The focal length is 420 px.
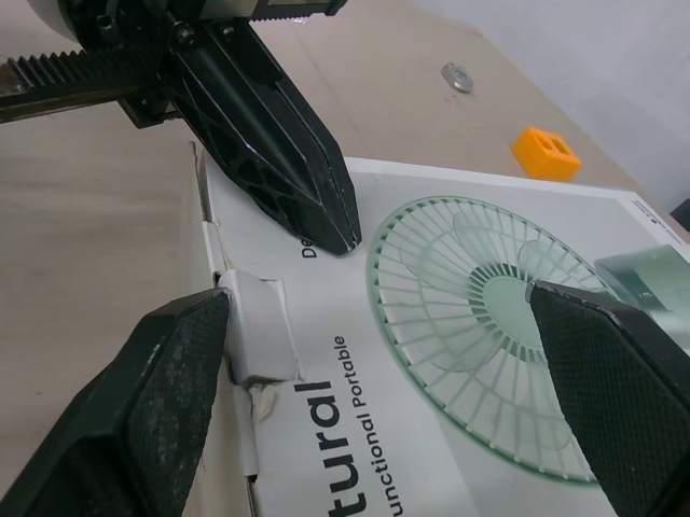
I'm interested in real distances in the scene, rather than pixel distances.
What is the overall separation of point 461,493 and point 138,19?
0.484ft

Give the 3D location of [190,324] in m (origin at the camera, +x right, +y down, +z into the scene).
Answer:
(-0.028, 0.012, 0.078)

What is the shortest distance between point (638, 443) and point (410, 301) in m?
0.071

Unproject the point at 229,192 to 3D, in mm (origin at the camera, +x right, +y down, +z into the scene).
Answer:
(-35, -21, 130)

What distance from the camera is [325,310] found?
115 millimetres

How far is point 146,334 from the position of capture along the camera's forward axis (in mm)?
70

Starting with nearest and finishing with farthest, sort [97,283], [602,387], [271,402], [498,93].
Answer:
1. [602,387]
2. [271,402]
3. [97,283]
4. [498,93]

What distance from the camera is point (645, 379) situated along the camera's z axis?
6.3 cm

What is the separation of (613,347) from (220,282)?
8.7cm

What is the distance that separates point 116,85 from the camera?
11.8cm

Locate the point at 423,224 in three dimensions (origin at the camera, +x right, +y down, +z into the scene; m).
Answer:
(0.030, -0.013, 0.155)

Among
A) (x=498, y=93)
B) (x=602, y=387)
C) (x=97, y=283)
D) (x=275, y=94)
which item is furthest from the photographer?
(x=498, y=93)

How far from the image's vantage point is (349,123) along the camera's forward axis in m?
0.348

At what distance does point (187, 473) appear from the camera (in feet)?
0.238

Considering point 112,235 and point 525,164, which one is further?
point 525,164

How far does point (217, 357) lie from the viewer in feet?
0.309

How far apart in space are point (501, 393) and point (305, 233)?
7.3 centimetres

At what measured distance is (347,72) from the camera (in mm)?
410

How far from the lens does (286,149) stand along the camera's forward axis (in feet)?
0.399

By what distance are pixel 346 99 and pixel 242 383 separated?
0.328 metres

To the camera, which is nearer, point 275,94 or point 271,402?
point 271,402

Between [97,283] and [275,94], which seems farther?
[97,283]
